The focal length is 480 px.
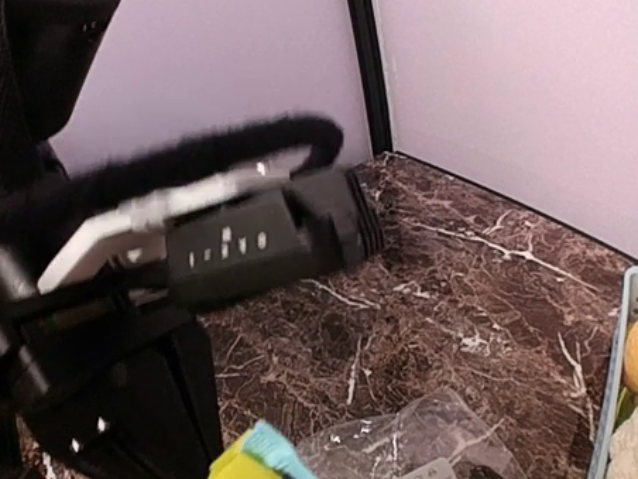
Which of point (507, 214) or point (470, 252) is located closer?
point (470, 252)

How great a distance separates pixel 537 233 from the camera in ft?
1.947

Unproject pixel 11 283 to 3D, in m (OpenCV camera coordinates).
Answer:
(-0.100, 0.014, 0.136)

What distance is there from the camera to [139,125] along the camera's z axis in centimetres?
62.6

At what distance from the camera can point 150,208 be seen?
0.116 metres

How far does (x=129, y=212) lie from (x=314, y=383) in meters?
0.378

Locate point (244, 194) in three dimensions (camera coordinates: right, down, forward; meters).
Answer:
(-0.017, -0.010, 0.110)

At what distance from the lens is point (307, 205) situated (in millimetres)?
106

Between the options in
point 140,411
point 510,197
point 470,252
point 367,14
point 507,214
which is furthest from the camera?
point 367,14

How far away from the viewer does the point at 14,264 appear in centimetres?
13.7

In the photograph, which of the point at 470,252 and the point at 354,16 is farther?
the point at 354,16

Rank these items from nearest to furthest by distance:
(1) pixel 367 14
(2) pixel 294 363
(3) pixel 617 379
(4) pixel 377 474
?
(3) pixel 617 379
(4) pixel 377 474
(2) pixel 294 363
(1) pixel 367 14

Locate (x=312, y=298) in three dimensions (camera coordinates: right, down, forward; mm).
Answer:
(-7, 69, 563)

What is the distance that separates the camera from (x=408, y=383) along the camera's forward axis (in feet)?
1.456

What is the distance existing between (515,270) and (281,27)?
49.0 cm

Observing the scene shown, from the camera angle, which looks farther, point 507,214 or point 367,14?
point 367,14

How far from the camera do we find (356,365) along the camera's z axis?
1.552 feet

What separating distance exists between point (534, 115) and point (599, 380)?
35.9cm

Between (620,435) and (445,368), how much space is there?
0.681 feet

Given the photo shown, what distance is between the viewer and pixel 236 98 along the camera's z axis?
70.4 cm

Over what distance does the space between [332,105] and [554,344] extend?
1.782 feet

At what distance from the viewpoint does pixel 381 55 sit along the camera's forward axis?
80.0 centimetres

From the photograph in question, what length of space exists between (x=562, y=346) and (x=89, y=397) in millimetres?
449
